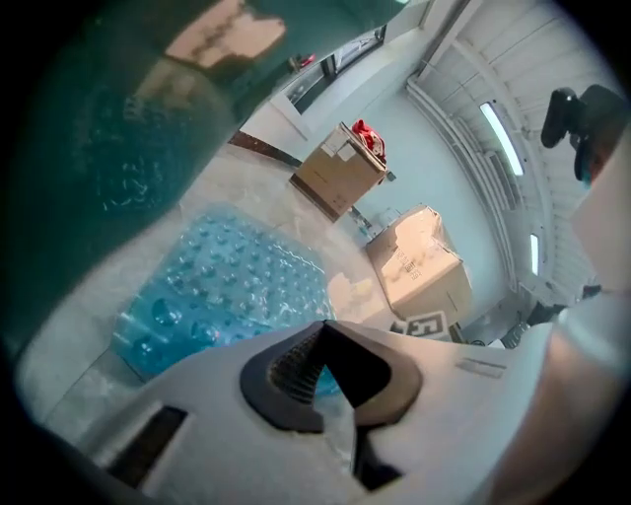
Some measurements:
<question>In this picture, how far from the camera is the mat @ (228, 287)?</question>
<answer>23 cm</answer>
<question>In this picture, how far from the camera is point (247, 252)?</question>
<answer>31 cm</answer>
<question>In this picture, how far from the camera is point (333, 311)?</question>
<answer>40 cm</answer>
